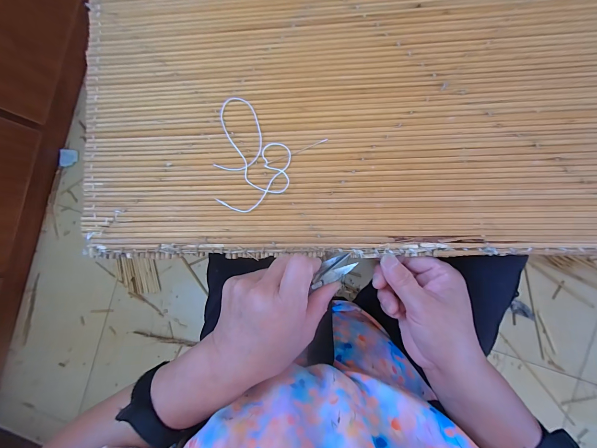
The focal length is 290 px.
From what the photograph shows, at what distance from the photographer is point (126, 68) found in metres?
0.301

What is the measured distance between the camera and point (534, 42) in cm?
26.4

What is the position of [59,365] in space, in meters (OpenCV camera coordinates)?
(-0.637, 0.375, 0.728)

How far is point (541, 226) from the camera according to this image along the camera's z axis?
0.811 ft

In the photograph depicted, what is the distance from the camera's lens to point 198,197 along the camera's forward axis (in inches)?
11.08

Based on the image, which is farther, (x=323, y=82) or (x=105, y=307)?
(x=105, y=307)

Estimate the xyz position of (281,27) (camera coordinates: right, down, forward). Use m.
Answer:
(-0.018, -0.195, 0.291)

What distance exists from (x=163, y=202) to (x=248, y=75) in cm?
15.3

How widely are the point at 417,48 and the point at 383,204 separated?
0.489ft

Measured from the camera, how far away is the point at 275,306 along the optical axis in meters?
0.211

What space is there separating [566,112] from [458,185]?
4.16 inches

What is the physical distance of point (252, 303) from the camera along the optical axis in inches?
8.56

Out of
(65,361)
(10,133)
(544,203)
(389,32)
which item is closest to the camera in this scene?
(544,203)

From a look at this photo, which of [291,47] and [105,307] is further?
[105,307]

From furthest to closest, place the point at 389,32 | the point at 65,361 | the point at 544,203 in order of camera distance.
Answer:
the point at 65,361 > the point at 389,32 > the point at 544,203

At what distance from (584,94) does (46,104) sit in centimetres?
96.9

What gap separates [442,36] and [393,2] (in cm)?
5.6

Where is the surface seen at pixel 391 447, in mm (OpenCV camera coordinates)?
(75, 180, 228)

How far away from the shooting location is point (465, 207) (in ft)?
0.840

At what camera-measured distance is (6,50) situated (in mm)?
594

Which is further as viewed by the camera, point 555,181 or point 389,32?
point 389,32

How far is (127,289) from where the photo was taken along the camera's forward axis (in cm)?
73.6

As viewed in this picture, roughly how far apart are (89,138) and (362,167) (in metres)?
0.277
